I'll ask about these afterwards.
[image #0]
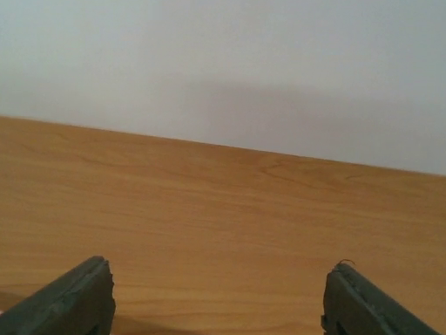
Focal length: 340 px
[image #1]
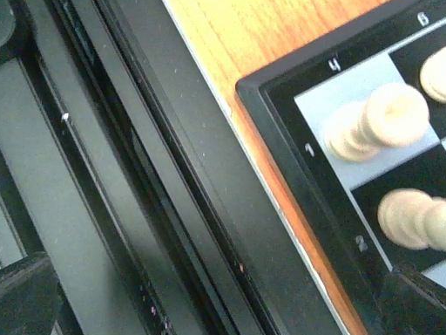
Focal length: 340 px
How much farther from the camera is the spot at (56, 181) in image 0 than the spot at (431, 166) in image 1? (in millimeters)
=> 233 mm
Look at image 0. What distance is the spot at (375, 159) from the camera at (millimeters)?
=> roughly 342 mm
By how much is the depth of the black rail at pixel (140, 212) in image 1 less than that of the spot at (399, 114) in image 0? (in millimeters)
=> 159 mm
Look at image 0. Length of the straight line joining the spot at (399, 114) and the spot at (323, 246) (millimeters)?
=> roughly 130 mm
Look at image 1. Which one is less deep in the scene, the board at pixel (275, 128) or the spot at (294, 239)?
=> the board at pixel (275, 128)
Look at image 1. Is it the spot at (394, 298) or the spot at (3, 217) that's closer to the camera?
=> the spot at (394, 298)
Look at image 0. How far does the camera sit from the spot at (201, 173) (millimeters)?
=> roughly 342 mm
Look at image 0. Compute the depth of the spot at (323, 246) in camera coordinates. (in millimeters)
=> roughly 305 mm
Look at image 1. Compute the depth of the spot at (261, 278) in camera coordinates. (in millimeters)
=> roughly 141 mm
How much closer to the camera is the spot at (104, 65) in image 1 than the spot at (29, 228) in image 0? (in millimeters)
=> 160 mm
